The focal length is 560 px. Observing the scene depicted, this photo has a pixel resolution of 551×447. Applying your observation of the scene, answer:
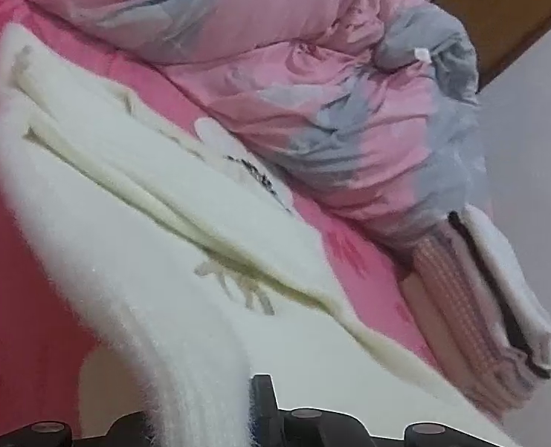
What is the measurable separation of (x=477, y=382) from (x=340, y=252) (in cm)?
31.0

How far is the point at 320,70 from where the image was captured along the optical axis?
908 mm

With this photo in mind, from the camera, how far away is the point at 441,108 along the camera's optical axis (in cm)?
108.1

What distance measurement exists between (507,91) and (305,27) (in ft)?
5.79

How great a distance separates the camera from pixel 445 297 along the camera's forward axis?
92.7 centimetres

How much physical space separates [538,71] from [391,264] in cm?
169.6

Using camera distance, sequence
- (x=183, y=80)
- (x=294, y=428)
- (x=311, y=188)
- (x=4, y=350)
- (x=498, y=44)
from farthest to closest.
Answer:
1. (x=498, y=44)
2. (x=311, y=188)
3. (x=183, y=80)
4. (x=4, y=350)
5. (x=294, y=428)

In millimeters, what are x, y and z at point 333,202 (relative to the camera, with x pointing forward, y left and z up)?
(939, -98, 36)

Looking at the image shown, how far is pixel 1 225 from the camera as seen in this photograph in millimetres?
323

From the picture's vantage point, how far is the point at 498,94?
234.2cm

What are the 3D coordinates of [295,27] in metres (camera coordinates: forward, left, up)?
(0.866, -0.035, 0.317)

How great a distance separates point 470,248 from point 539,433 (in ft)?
3.36

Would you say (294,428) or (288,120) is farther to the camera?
(288,120)

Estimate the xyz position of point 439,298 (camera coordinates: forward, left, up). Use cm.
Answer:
(93.5, -28.6, -12.8)

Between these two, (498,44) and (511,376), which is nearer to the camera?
(511,376)

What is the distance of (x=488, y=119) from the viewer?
2.32 m

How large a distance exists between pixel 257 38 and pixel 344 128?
0.20 m

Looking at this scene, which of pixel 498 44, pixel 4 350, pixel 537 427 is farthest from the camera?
pixel 498 44

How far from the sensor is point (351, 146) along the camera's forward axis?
892 mm

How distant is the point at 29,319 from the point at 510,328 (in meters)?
0.75

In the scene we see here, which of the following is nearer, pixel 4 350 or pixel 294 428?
pixel 294 428

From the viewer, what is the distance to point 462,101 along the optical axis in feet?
3.84

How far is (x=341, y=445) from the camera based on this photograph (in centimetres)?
8.7
